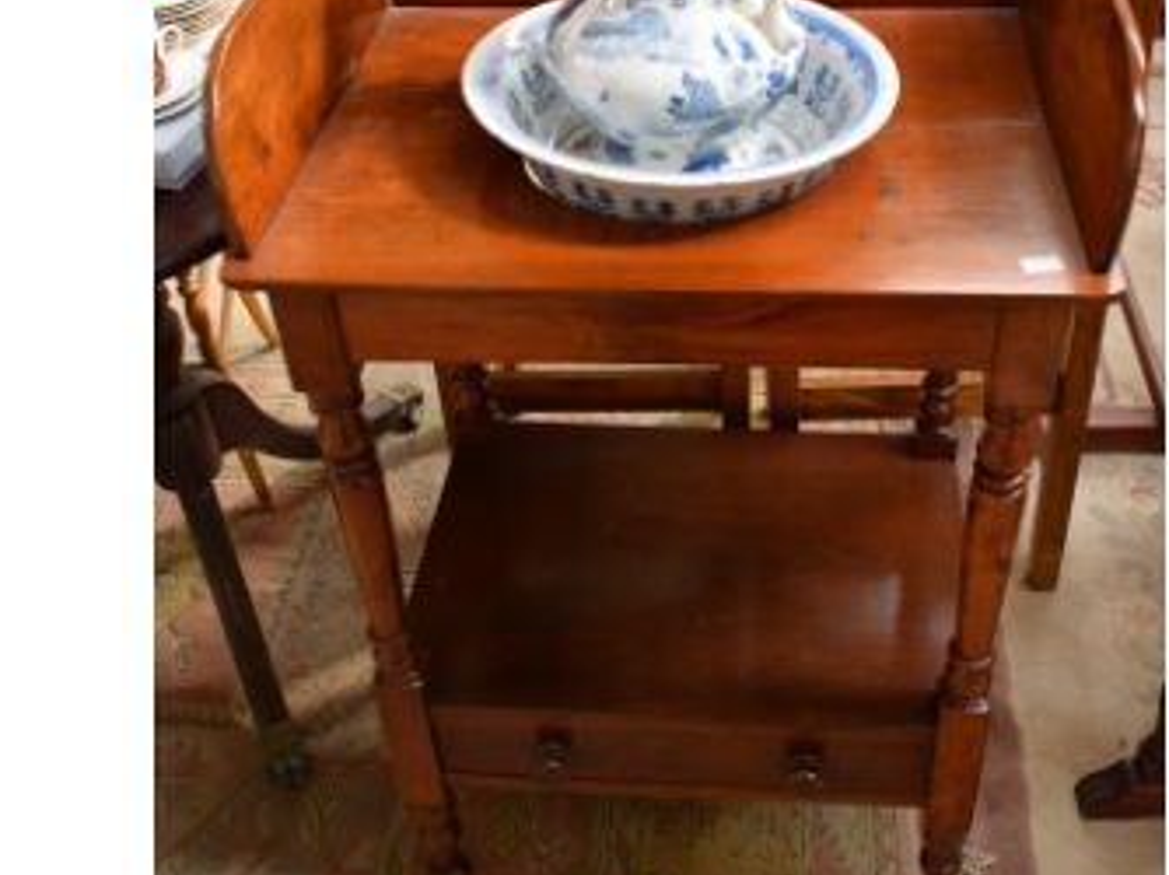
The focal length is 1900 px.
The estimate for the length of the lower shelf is 1.9 ft.
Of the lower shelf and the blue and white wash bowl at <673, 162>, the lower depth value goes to the blue and white wash bowl.
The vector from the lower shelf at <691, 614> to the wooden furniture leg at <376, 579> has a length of 1.3 ft.
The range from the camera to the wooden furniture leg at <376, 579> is 5.9 ft.
